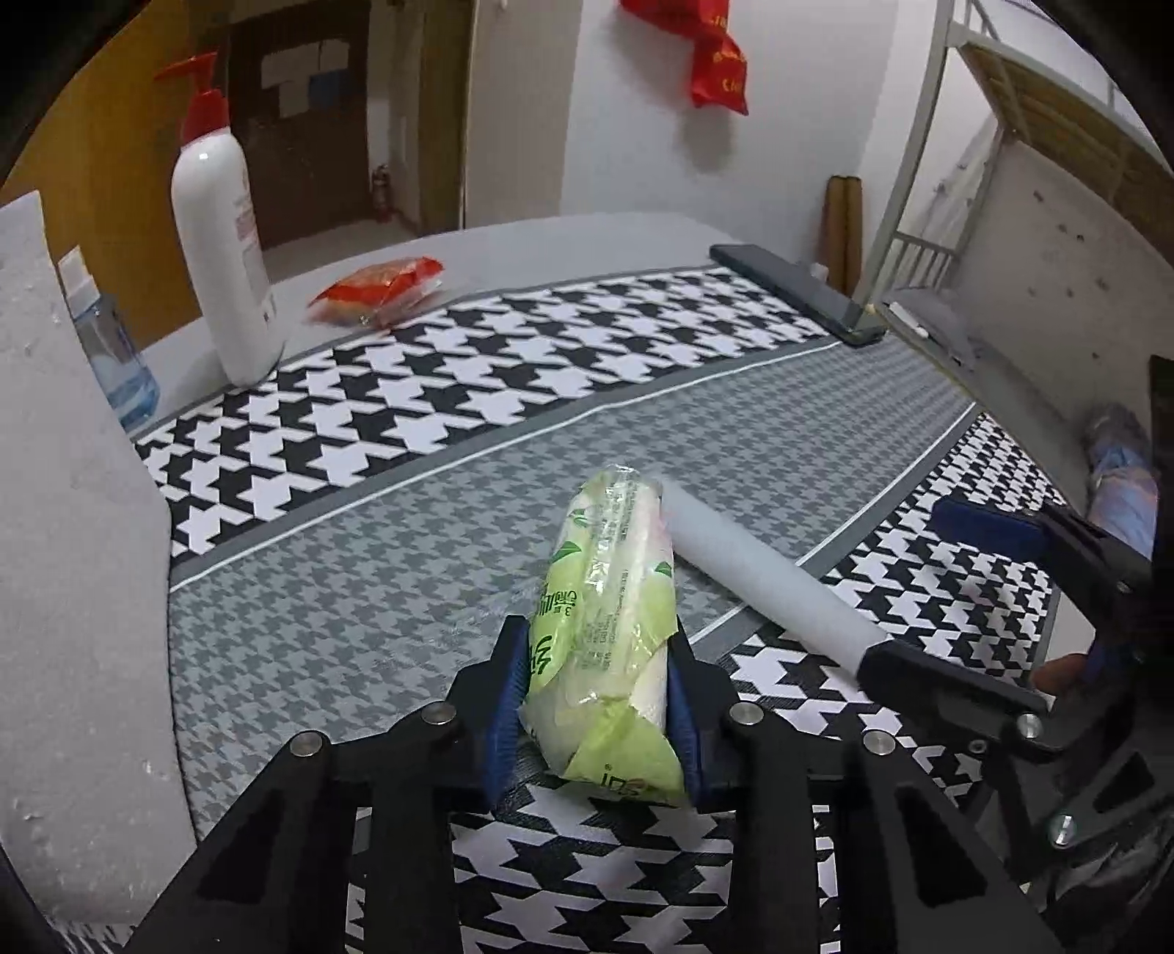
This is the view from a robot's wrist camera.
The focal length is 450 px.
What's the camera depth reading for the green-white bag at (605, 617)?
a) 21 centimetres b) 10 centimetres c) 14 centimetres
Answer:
b
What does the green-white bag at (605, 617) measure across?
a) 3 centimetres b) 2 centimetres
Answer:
a
